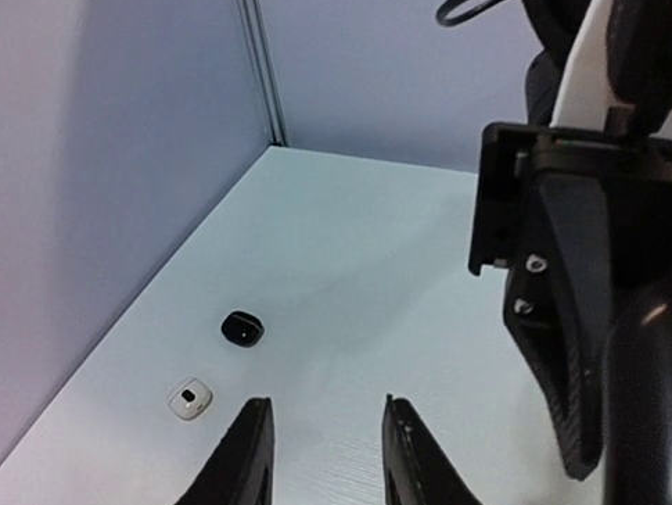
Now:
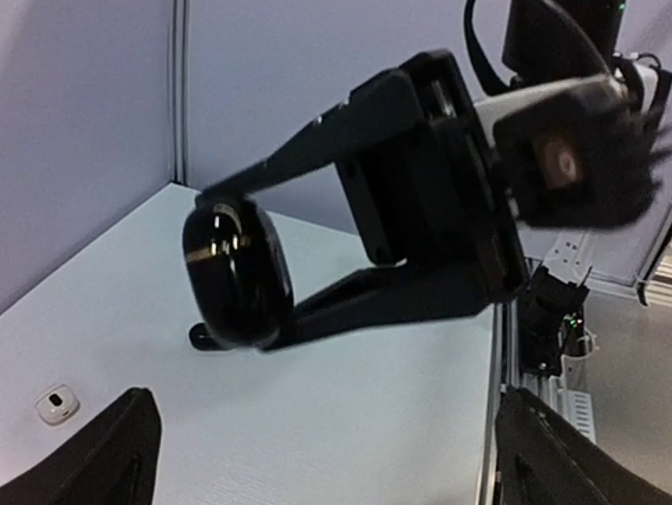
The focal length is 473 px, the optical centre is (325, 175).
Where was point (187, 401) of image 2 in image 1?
[319, 377]
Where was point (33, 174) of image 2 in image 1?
[128, 173]
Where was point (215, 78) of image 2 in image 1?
[295, 33]
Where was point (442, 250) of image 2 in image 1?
moved
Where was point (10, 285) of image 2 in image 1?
[125, 285]
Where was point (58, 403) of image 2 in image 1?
[191, 398]
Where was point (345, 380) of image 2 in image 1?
[475, 334]
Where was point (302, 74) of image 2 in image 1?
[385, 14]
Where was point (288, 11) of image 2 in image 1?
out of view
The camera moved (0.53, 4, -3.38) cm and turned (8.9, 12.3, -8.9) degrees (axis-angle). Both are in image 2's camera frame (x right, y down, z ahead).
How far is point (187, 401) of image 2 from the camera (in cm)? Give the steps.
Match in image 1: (319, 377)
Lens distortion: too large to triangulate
Depth by eye ≈ 52.3 cm
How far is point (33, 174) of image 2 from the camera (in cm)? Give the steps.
Match in image 1: (128, 173)
Lens distortion: too large to triangulate
Depth by eye ≈ 62.1 cm
